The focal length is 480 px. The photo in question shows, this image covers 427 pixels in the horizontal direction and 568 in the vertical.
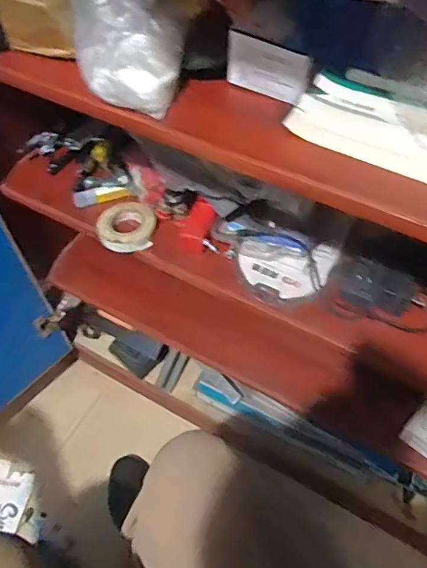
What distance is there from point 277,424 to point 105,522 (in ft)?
1.287

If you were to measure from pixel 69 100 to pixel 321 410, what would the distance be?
0.723 meters

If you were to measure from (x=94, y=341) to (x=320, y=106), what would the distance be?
867 mm

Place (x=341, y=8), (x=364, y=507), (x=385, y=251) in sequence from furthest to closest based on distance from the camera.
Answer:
(x=364, y=507) → (x=385, y=251) → (x=341, y=8)

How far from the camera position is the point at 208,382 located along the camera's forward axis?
989 mm

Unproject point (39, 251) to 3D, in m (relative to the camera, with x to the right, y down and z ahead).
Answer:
(-0.378, -0.074, 1.073)

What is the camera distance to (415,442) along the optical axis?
0.711 m

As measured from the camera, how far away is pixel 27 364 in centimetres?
106.0

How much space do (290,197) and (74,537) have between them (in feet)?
2.627

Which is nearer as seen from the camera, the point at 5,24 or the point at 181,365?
the point at 5,24

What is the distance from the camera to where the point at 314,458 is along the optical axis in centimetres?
94.6

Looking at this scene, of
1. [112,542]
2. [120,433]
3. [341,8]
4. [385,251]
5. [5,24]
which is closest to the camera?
[341,8]

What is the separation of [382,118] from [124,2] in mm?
248

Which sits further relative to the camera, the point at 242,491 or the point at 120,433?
the point at 120,433

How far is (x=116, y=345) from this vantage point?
1101 mm

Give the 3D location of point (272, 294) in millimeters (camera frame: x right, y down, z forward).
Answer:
(79, 12, 624)

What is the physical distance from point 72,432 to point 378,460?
0.659 meters

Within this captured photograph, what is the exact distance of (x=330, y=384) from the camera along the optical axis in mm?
936

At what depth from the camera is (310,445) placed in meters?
0.951

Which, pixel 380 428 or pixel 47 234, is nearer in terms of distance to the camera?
pixel 380 428

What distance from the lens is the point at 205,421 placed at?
3.429ft

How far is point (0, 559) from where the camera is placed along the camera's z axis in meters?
0.654

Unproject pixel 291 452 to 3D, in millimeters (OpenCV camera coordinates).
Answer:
(157, 331, 966)
